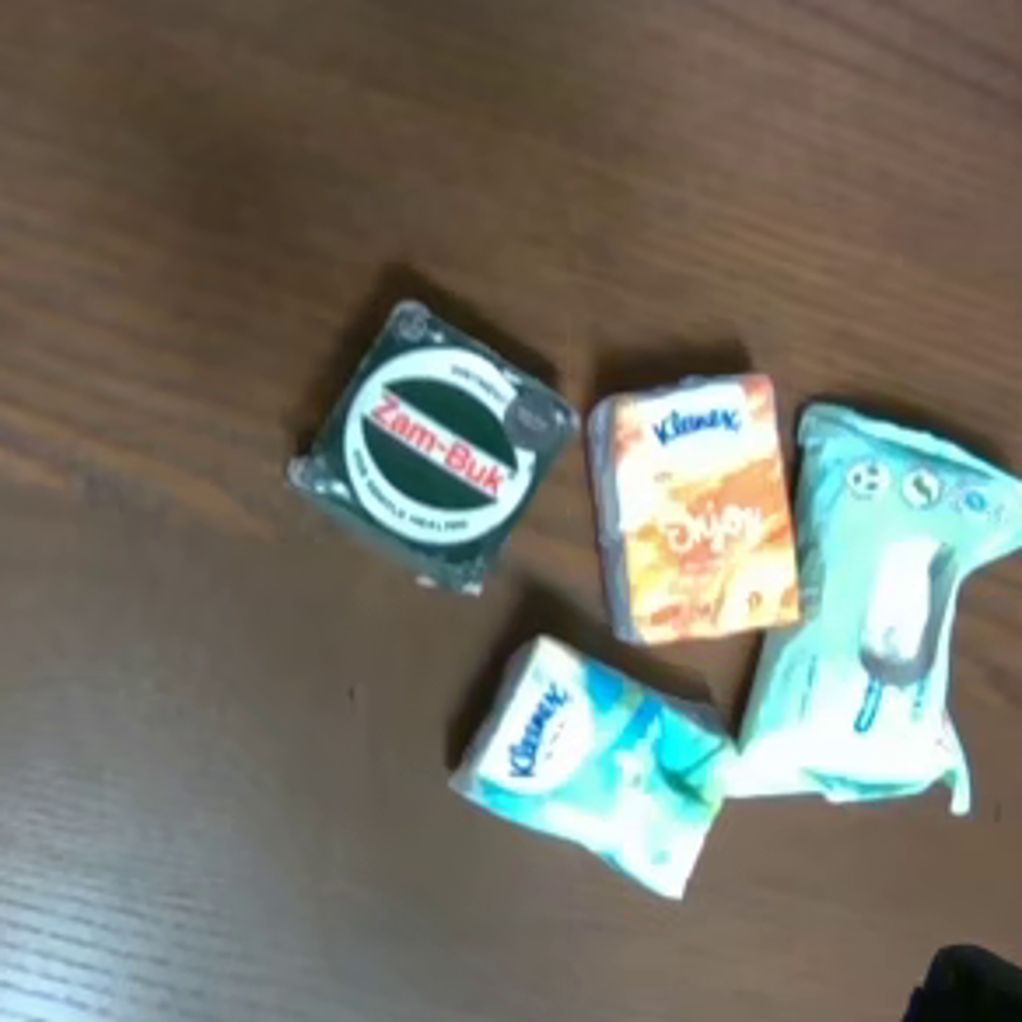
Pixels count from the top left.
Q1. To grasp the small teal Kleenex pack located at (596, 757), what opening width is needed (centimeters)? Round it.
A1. 5 cm

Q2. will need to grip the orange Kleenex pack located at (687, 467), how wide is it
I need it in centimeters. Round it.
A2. 5 cm

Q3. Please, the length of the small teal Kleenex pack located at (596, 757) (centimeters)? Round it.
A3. 7 cm

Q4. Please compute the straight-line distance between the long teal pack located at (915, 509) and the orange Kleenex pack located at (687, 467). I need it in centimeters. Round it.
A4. 7 cm

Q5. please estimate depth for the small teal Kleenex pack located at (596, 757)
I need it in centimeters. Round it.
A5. 32 cm

